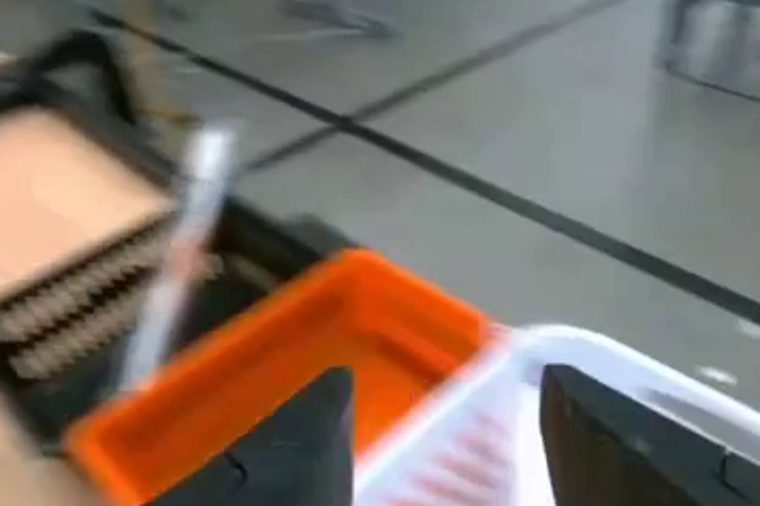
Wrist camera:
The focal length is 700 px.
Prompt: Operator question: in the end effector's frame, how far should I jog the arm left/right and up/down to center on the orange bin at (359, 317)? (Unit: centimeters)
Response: 2.0 centimeters to the left, 8.3 centimeters down

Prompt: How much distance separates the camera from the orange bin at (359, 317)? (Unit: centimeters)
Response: 34.2 centimeters

